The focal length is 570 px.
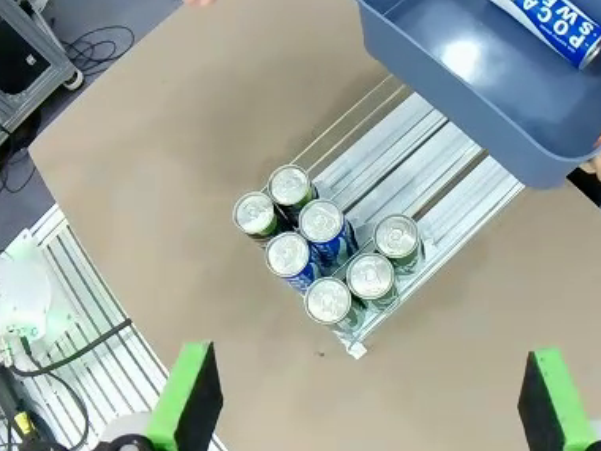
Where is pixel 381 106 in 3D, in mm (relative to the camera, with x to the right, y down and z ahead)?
(119, -175, 822)

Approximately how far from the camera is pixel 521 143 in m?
0.458

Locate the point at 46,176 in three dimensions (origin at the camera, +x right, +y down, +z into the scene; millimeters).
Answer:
(-448, -81, 934)

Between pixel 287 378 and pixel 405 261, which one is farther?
pixel 287 378

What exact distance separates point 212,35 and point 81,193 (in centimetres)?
34.6

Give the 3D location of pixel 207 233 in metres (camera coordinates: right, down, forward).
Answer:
(-0.136, 0.012, 0.832)

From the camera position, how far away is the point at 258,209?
684mm

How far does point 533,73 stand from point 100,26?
2.065 meters

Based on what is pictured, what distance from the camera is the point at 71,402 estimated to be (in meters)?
0.954

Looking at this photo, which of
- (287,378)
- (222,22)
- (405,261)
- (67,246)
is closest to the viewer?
(405,261)

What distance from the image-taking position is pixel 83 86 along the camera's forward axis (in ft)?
6.851

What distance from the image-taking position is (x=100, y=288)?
0.996 meters

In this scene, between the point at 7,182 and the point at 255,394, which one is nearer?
the point at 255,394

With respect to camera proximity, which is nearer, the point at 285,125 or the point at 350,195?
the point at 350,195

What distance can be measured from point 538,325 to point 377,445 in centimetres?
26.1

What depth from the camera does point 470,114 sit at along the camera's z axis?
0.504 m

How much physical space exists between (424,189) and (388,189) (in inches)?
1.98

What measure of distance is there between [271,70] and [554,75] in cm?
47.7

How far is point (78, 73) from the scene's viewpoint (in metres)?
2.040

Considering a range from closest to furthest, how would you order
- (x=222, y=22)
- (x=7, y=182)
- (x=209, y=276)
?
(x=209, y=276) < (x=222, y=22) < (x=7, y=182)

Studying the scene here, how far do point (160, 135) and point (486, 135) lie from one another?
560 millimetres

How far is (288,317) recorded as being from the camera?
2.526 ft

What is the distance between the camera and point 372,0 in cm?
54.4
